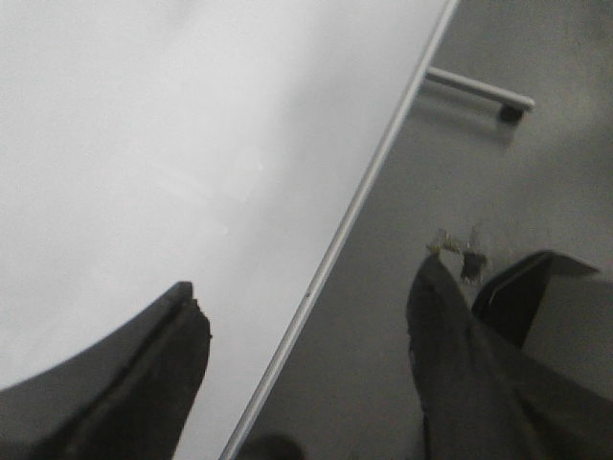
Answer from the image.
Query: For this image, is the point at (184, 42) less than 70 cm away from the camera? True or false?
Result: True
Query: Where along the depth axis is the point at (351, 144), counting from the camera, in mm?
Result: About 471 mm from the camera.
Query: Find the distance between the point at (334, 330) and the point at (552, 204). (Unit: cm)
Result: Straight line: 58.3 cm.
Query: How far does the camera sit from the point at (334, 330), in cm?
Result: Looks like 109.5 cm.
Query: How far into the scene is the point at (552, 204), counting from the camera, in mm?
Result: 1098 mm.
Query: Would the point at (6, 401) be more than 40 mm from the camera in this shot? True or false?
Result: True
